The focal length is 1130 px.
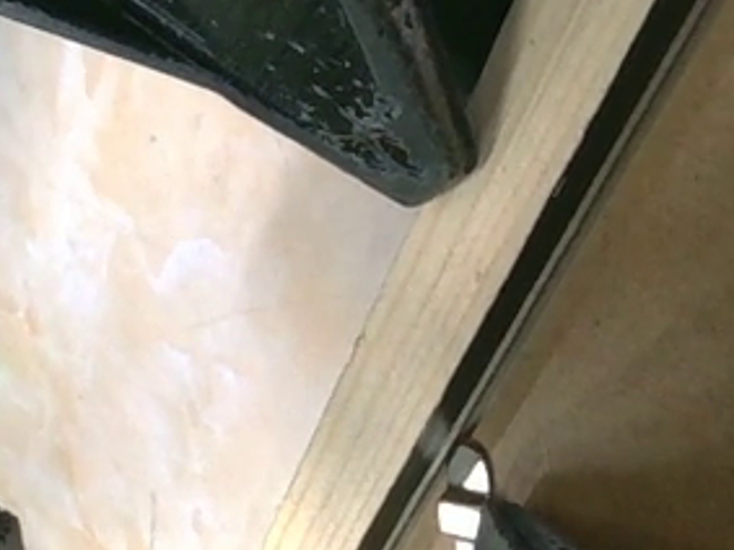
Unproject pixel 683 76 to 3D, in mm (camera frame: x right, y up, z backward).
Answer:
(32, 20, -119)

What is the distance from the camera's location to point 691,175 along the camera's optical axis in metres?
0.12

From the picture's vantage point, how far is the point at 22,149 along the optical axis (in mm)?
244

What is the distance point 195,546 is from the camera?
0.23 m

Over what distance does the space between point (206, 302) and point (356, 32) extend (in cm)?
10.4

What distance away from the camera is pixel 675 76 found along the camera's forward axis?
120 millimetres

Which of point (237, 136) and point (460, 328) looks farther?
point (237, 136)

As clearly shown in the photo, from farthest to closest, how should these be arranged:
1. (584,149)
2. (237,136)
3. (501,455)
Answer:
(237,136) → (501,455) → (584,149)

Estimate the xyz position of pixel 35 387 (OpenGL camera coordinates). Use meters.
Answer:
(-0.081, -0.027, -0.265)

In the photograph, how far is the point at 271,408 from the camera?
0.20 meters

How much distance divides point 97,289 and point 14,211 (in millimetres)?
35

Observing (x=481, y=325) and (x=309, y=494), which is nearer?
(x=481, y=325)

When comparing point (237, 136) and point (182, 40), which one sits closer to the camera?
point (182, 40)

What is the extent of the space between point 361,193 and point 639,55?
0.211 ft

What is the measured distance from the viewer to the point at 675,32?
11.5 centimetres

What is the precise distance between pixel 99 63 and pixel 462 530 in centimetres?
11.6

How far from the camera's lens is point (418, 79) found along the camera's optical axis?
0.11 metres

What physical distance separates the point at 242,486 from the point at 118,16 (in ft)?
0.36

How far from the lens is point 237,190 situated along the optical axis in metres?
0.19

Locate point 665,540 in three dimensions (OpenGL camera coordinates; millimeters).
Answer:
(34, -31, -131)

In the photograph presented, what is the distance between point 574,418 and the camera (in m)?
0.14

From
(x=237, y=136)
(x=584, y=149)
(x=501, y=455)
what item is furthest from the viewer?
(x=237, y=136)

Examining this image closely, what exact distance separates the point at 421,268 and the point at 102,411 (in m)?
0.13
